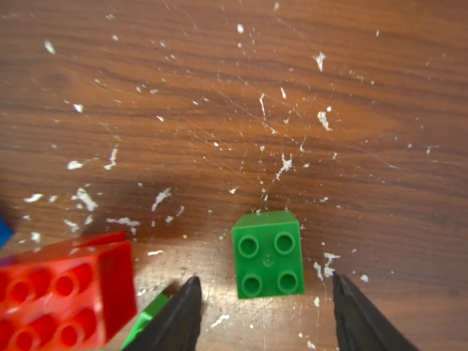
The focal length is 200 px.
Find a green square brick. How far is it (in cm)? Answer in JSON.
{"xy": [269, 255], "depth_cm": 8.7}
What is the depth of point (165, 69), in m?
0.133
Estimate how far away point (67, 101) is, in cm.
13.4
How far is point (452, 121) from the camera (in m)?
0.124
